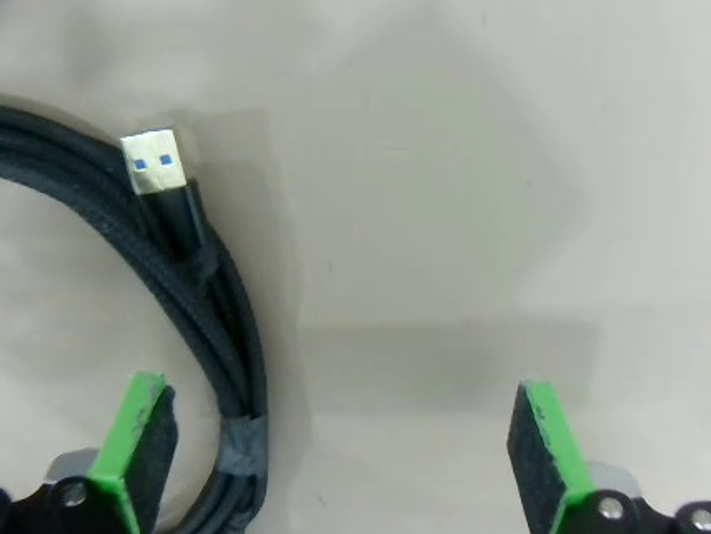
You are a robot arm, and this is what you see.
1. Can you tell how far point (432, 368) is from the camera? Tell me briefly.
Estimated at 160 millimeters.
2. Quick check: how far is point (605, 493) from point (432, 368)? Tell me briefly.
Looks like 70 millimeters.
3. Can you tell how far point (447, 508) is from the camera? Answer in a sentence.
It's about 183 millimeters away.
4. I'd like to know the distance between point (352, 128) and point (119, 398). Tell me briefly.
Around 99 millimeters.
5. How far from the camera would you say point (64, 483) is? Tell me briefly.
About 100 millimeters.
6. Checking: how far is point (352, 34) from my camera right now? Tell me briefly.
Estimated at 125 millimeters.
